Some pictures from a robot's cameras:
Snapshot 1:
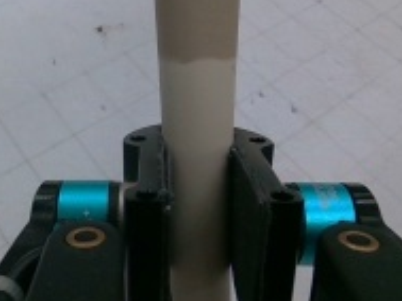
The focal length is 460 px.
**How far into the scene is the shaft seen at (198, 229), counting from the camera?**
9.3 cm

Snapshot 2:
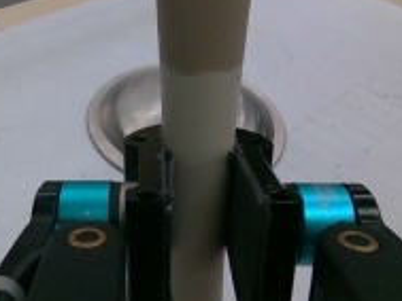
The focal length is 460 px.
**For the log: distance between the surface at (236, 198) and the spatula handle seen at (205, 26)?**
3.4 cm

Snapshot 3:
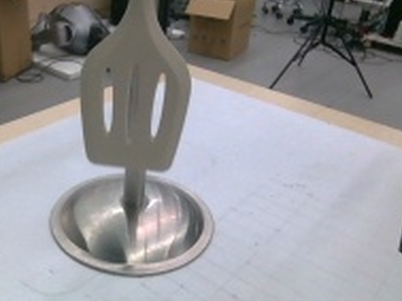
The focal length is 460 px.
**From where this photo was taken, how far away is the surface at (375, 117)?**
241.9 cm

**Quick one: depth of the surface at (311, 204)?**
48.7 cm

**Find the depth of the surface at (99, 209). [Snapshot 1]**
8.3 cm

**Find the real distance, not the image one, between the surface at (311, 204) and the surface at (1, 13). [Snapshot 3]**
209.6 cm

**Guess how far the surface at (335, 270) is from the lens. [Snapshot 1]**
6.8 cm

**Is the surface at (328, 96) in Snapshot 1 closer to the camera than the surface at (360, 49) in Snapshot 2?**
Yes

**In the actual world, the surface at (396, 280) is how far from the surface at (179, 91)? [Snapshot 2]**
4.5 cm

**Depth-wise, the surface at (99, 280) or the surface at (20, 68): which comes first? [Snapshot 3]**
The surface at (99, 280)

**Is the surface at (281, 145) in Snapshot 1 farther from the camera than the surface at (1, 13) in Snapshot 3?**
No

